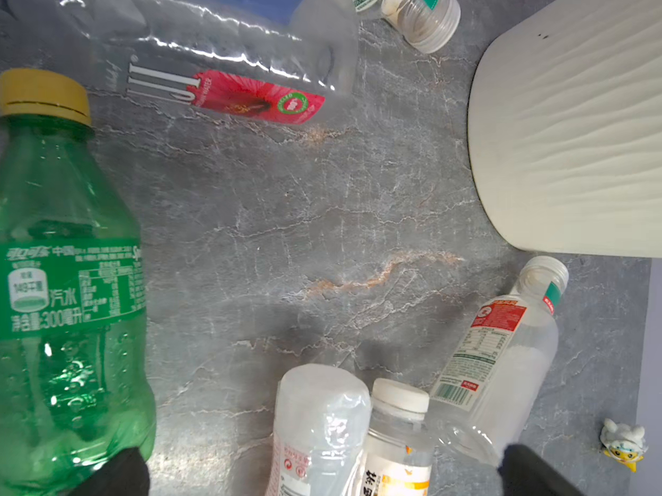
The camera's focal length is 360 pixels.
Q: Vertically, in the gripper's view, how far is the green bottle @ (54, 306) from the jaws' center line (millimeters)? No need to be exact. Number only. Positive means up.
A: +19
Q: Approach-axis distance from fingertips to the green bottle @ (54, 306), please. Give it in millimeters. No need to be exact. Number only.
A: 47
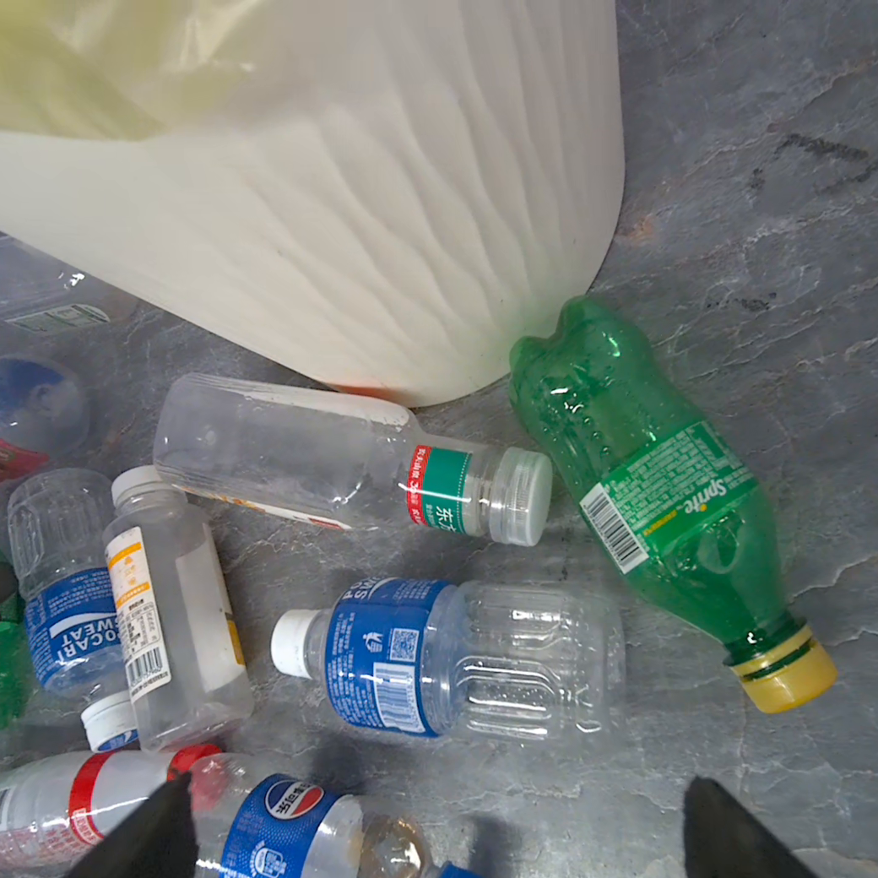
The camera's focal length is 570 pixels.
Q: Vertically, in the gripper's view, how far is the blue-capped bottle @ (327, 864) from the jaws' center line (millimeters)? No need to be exact. Number only. Use signs: + is up.
A: -157
Q: Approach-axis distance from fingertips to the blue-capped bottle @ (327, 864), please. Give it in millimeters. No need to be exact. Number only.
A: 88
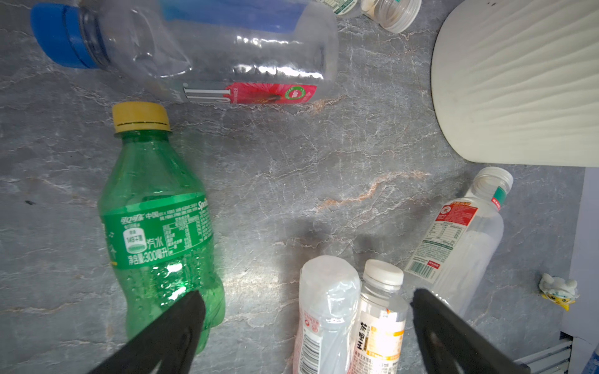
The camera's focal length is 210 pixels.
Q: Vertically, in the gripper's view, how far is the green bottle @ (156, 220) from the jaws' center line (millimeters)? No need to be exact. Number only. Count up as positive.
A: +13
Q: Approach-axis distance from fingertips to the green bottle @ (156, 220), please. Give it in millimeters. No need to be exact. Number only.
A: 43
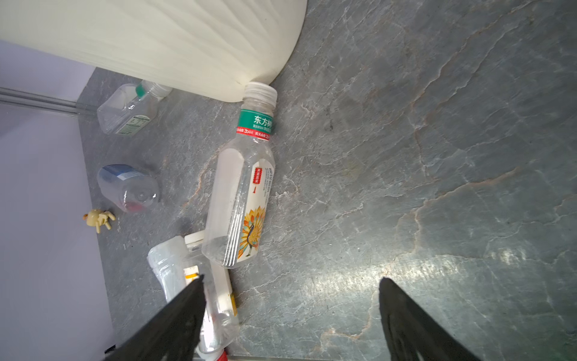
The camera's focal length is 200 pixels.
Q: Approach-axis distance from fingertips to the peacock bottle @ (240, 200), please. Give it in millimeters. No need to be exact. Number only.
A: 133
